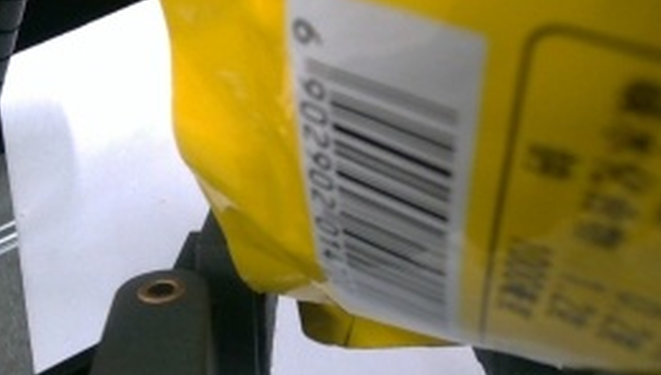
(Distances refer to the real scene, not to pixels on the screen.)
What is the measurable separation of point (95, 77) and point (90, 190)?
0.312ft

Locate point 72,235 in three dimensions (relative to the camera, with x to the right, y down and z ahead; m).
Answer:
(-0.119, 0.022, 0.253)

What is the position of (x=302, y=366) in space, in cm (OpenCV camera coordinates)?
(-1.0, 6.2, 19.5)

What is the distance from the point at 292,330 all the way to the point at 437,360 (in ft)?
0.17

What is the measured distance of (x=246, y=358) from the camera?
8.1 centimetres

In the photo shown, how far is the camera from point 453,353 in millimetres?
188

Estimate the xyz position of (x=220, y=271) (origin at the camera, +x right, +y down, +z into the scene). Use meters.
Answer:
(-0.016, 0.012, 0.080)

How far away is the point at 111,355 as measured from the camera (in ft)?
0.21

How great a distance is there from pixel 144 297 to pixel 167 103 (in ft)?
0.81

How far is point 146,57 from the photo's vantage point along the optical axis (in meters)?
0.34

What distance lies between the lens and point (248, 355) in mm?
81

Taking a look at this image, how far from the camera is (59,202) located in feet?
0.88

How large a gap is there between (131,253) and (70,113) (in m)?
0.12

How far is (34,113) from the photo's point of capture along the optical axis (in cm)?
31.9

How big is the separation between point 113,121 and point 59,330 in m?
0.12

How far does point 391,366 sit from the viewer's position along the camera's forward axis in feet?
0.62

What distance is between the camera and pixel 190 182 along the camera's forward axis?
10.33 inches
